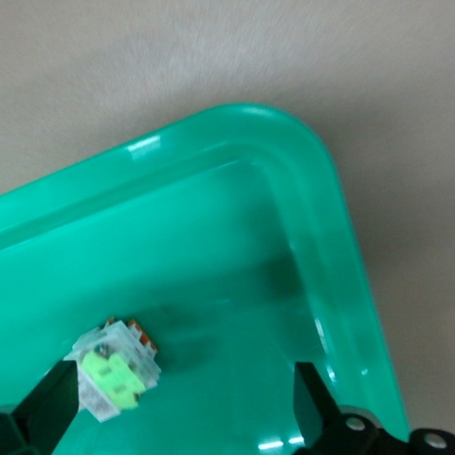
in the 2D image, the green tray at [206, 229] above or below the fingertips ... above
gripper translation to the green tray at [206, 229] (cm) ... 1 to the right; 6 up; 2 forward
